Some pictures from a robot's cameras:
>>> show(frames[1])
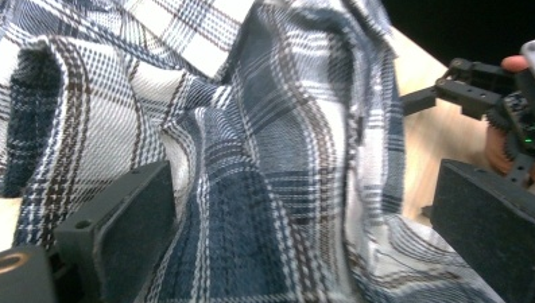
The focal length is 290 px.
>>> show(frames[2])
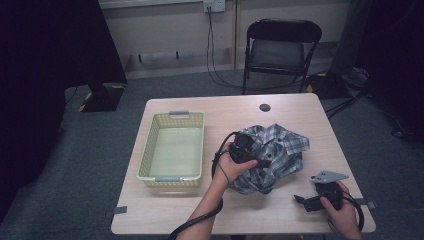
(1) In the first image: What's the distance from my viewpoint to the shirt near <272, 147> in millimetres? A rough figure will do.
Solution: 100 mm.
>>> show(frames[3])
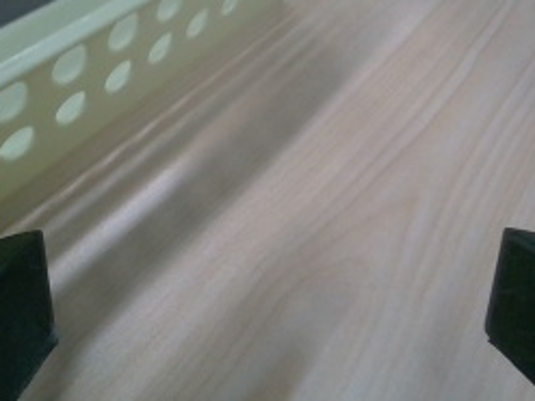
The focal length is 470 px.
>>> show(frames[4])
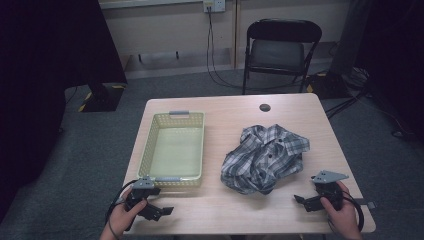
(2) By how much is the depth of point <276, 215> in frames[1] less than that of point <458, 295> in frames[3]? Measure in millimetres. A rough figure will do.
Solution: 79 mm.
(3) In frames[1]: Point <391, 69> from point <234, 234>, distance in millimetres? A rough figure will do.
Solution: 112 mm.
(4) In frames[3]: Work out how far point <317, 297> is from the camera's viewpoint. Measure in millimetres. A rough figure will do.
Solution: 133 mm.
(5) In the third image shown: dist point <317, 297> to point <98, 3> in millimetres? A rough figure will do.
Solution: 91 mm.
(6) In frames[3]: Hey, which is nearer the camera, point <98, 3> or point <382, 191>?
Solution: Point <98, 3>.
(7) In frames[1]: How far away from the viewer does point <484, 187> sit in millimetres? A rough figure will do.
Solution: 76 mm.
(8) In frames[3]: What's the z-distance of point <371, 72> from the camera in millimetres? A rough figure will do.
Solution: 179 mm.
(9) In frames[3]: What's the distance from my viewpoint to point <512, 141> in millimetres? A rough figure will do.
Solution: 187 mm.
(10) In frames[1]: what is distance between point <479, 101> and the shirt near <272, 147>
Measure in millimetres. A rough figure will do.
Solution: 217 mm.
